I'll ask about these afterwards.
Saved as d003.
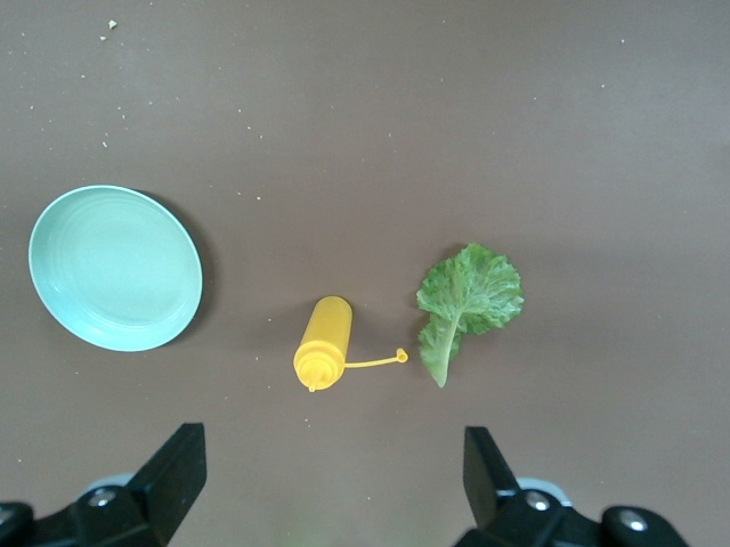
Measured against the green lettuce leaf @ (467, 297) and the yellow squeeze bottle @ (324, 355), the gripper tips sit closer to the yellow squeeze bottle.
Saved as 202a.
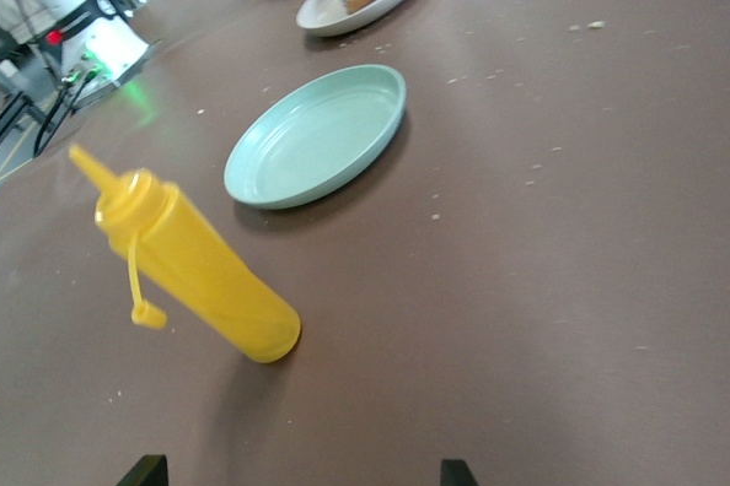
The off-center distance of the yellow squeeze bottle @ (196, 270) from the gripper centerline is 64 millimeters left.
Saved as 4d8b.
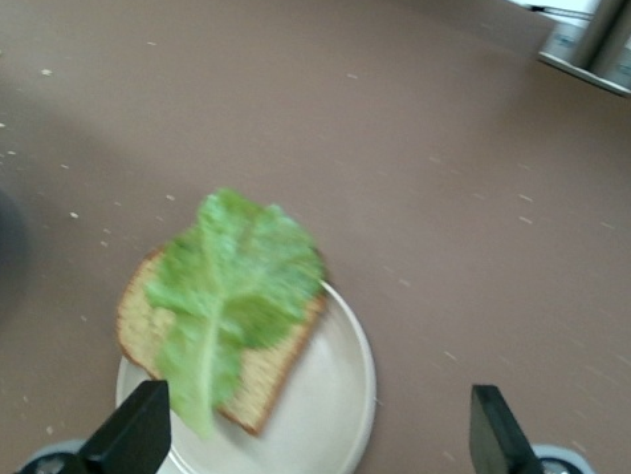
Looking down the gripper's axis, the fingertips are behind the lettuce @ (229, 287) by 227 millimeters.
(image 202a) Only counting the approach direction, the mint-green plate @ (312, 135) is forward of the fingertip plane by 361 millimeters.
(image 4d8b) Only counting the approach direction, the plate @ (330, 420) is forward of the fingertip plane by 210 millimeters.
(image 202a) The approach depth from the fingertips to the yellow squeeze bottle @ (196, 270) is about 96 millimeters.
